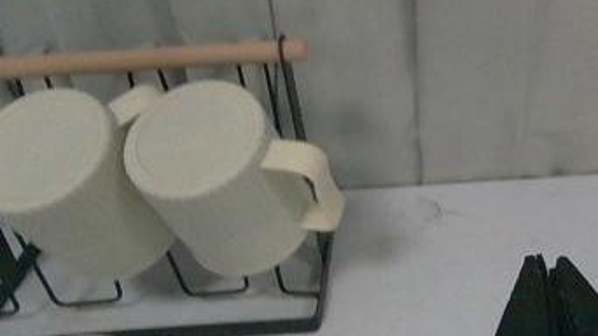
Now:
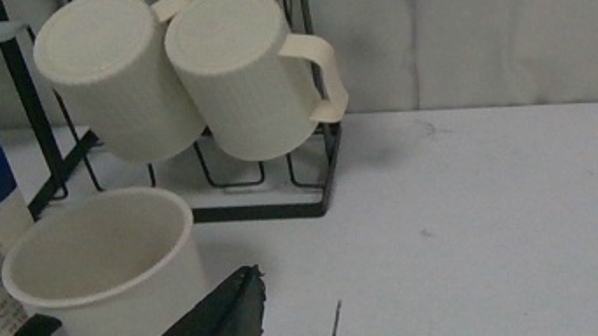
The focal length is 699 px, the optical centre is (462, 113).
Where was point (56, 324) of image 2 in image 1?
out of view
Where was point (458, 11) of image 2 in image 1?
[468, 82]
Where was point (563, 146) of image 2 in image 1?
[588, 231]
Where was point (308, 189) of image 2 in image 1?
[299, 296]
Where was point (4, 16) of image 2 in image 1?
out of view
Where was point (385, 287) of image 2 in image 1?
out of view
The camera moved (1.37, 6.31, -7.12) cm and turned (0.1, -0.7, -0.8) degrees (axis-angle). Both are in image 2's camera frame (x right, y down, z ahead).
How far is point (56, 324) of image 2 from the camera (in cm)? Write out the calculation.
In image 1: out of view, so can't triangulate
Depth: about 33.6 cm
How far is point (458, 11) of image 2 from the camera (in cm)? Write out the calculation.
In image 1: (468, 82)
Lens distortion: small
Without the rotation = (468, 82) rotated by (-0.1, 0.7, 0.8) degrees = (477, 83)
Parallax in y = 83 - 11 = 72 px
Pixels from centre = 83 - 113 = -30 px
Depth = (focal length * move down - pixels from centre * move ahead) / parallax = (699 * 6.31 - (-30) * (-7.12)) / 72 = (4410.69 - 213.6) / 72 = 4197.09 / 72 = 58.3 cm
